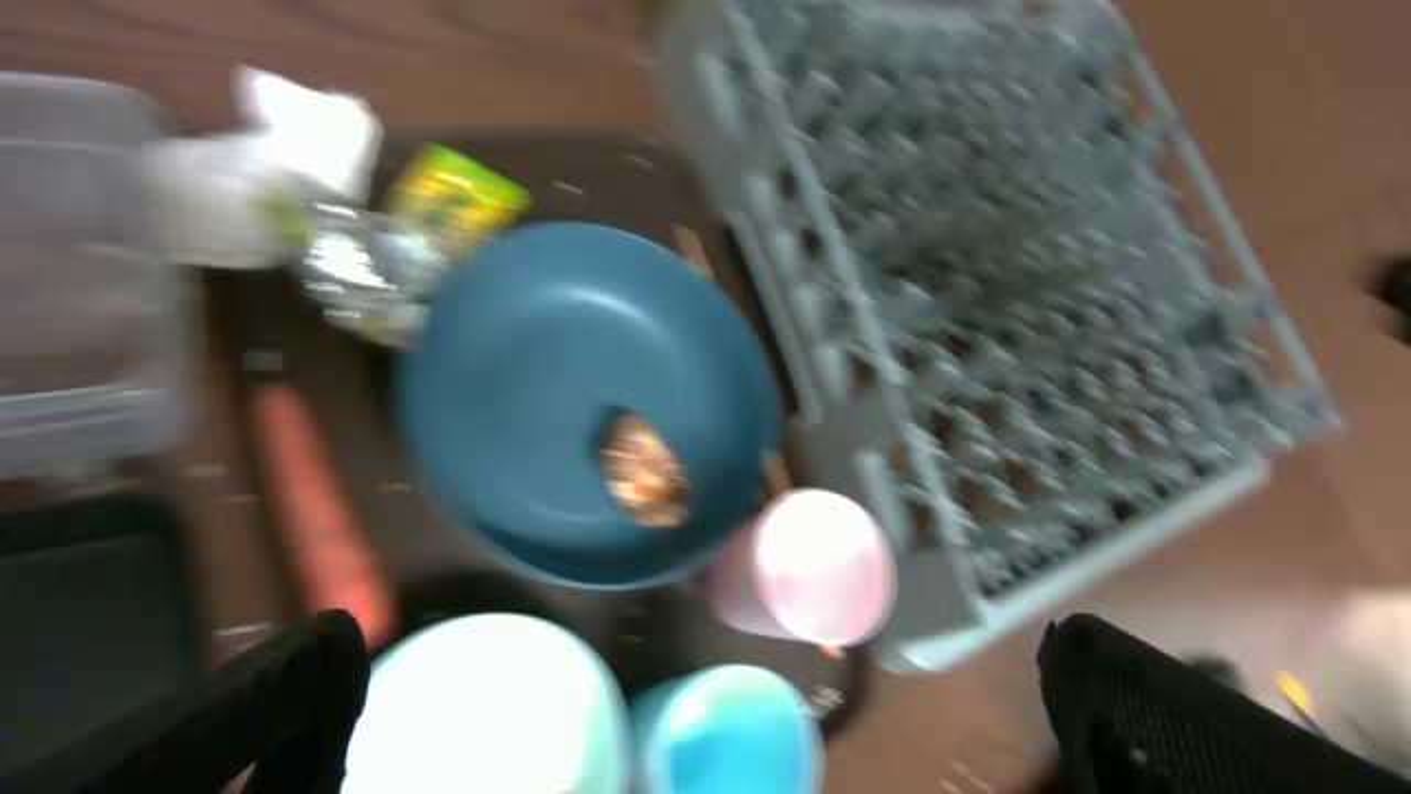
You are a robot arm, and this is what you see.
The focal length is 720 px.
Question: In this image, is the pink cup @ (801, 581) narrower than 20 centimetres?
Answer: Yep.

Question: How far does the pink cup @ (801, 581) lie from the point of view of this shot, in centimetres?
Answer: 35.1 centimetres.

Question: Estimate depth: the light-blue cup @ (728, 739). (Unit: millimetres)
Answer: 337 millimetres.

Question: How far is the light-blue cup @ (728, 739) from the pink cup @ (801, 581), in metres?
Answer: 0.081 metres.

